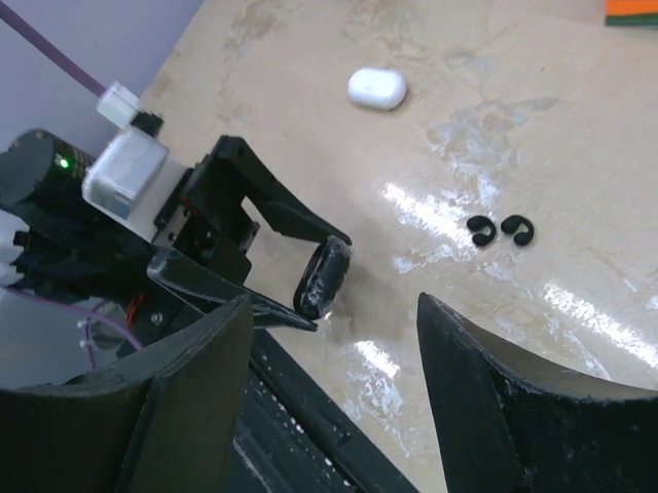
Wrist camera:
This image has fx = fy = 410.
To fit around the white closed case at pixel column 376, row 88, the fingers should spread 39 mm.
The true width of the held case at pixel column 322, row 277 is 30 mm.
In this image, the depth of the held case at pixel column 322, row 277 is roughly 293 mm.
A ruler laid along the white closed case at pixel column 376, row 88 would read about 65 mm.
